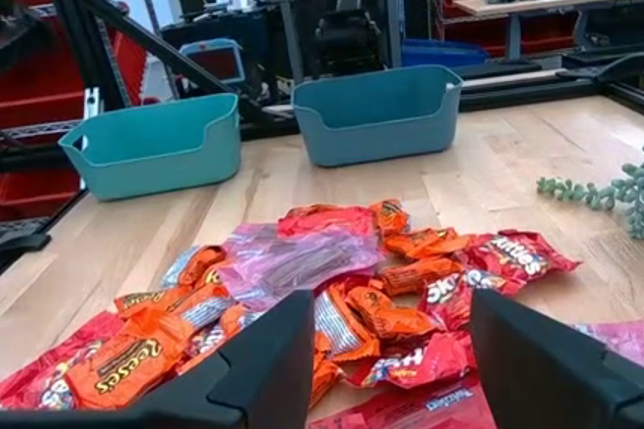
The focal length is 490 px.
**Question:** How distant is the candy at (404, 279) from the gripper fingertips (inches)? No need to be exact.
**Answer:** approx. 9 in

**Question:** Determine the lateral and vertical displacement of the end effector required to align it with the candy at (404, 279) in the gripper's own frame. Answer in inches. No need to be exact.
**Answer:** right: 1 in and down: 4 in

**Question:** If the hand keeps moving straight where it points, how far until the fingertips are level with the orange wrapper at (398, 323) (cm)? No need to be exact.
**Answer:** approx. 16 cm

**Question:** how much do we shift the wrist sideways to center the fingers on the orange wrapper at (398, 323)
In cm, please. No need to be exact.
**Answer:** right: 2 cm

